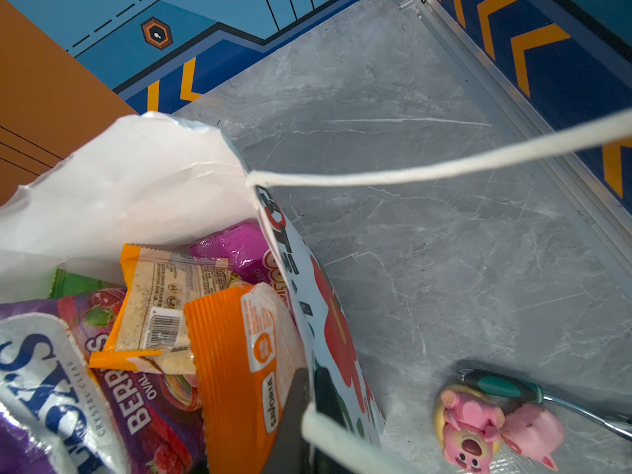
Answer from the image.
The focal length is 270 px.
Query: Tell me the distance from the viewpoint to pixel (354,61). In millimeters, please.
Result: approx. 437 mm
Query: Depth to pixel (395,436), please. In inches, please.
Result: approx. 10.8 in
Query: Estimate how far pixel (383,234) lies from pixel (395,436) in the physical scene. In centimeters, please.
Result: approx. 20.2 cm
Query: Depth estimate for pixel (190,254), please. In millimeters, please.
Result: approx. 208 mm
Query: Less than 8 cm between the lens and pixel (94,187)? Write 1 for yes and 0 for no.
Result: 0
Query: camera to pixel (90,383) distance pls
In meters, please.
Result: approx. 0.131 m
